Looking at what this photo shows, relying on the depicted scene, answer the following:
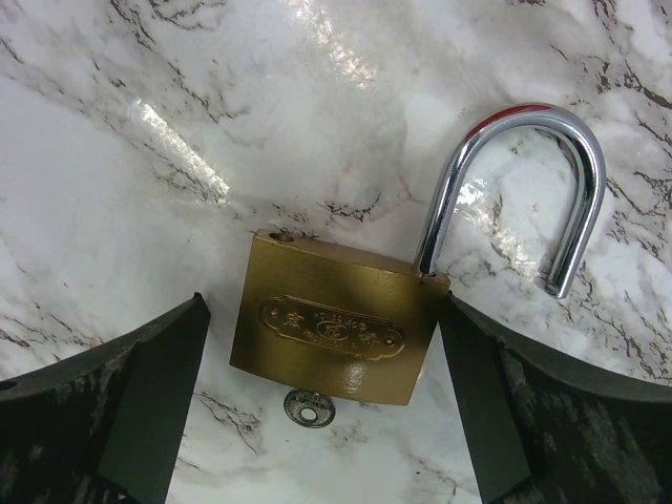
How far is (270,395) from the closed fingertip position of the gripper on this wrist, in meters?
0.046

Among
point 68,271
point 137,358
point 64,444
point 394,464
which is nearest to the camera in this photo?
point 64,444

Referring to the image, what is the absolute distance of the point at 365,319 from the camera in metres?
0.138

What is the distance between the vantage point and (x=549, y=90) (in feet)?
0.424

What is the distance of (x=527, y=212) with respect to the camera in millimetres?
141

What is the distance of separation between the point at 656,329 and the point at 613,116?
8.1 centimetres

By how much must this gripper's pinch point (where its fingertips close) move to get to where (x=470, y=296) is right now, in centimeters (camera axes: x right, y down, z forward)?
(5.4, -0.4, 0.1)

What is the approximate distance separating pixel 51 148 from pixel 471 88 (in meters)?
0.142

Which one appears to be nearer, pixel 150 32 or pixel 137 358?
pixel 137 358

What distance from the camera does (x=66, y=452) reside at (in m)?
0.073

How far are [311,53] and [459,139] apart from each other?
0.055 m

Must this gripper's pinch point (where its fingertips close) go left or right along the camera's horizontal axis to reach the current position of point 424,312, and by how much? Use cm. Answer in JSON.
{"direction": "right", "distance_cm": 3.5}

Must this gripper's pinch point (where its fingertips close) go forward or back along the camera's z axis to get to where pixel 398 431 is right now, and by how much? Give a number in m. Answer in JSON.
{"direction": "forward", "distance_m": 0.020}

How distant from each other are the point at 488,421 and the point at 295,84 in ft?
0.369

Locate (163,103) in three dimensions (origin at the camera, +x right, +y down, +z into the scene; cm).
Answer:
(-5.7, -4.9, 13.4)

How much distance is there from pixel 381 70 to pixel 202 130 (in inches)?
2.42

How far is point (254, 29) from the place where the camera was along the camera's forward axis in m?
0.127

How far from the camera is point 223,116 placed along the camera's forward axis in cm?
13.5

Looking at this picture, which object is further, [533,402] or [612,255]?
[612,255]

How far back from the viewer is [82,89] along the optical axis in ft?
0.438

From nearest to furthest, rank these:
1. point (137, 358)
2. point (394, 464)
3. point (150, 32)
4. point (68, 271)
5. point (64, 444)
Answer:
1. point (64, 444)
2. point (137, 358)
3. point (150, 32)
4. point (68, 271)
5. point (394, 464)

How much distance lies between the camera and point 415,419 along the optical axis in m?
0.167

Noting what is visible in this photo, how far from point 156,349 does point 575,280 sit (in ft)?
0.458

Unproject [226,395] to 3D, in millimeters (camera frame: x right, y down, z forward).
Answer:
(-46, 57, 166)

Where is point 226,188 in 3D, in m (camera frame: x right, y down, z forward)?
(-0.039, -0.023, 0.142)

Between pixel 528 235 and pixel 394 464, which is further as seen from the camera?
pixel 394 464

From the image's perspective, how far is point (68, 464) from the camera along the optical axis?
0.243ft
